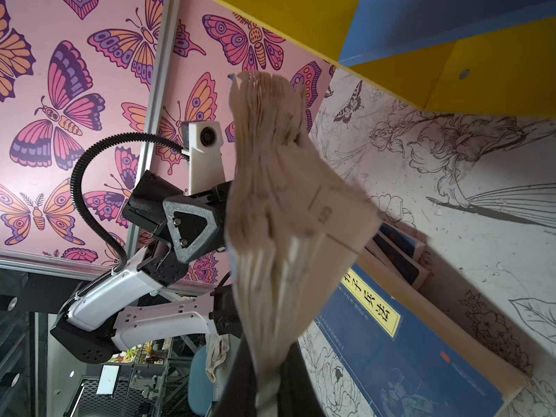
How much distance separates the camera from point (x=345, y=55), in inches? Leave out the unit.

9.5

Now determine: point (x=201, y=173) or point (x=72, y=49), which is farther from the camera?

point (x=72, y=49)

Say whether point (x=350, y=354) sits closer to the lens than point (x=42, y=23) does.

yes

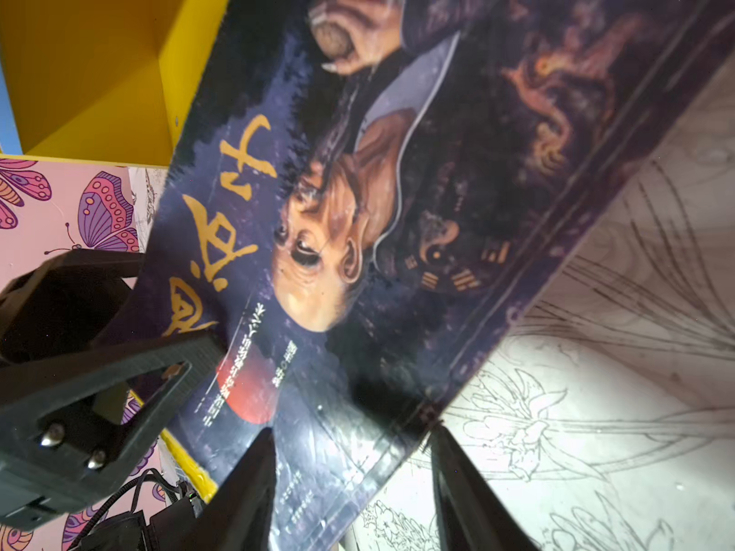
How much distance separates the camera from point (x=158, y=522), in inches? Leave out the unit.

16.8

Say whether point (x=14, y=348) sits closer to the lens than point (x=443, y=326) does.

no

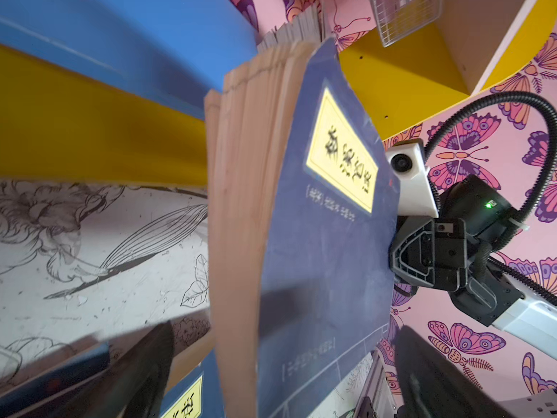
How much distance separates the camera from point (x=102, y=337), in inches? Leave out the unit.

8.4

Say whether point (x=38, y=243) sits closer to the lens than point (x=405, y=366) does.

no

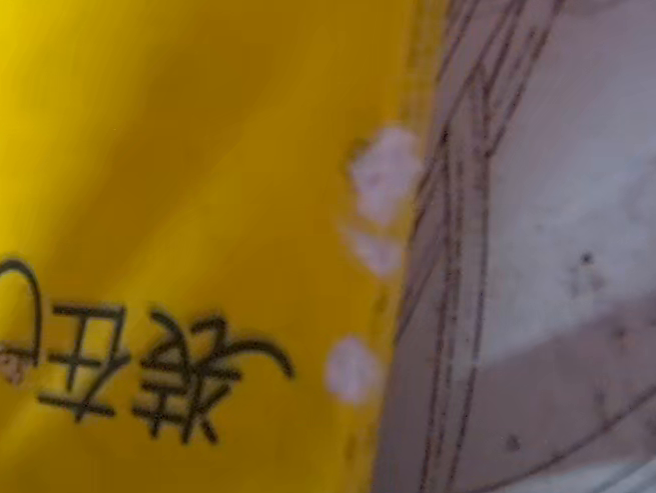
How much distance separates the camera from point (x=593, y=337), in inches? Leave out the unit.

3.8

Say whether point (x=77, y=37) sits closer to the lens than point (x=446, y=354) does.

yes

